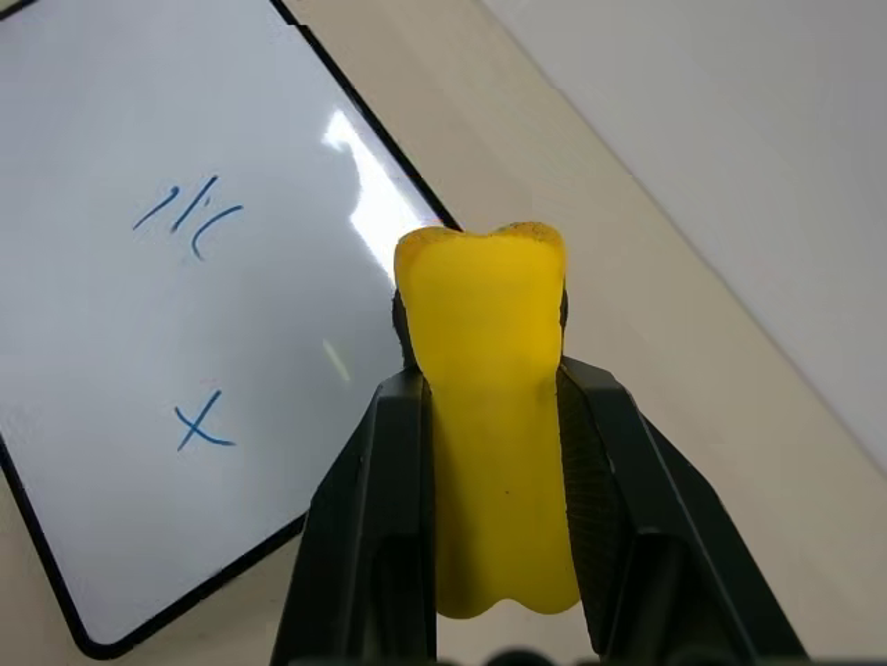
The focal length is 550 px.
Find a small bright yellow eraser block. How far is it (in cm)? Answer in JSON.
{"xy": [481, 297], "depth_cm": 8.8}
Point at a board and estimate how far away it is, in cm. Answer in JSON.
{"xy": [208, 200], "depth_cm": 22.8}
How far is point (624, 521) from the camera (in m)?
0.062
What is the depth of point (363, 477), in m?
0.066
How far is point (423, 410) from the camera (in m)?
0.080
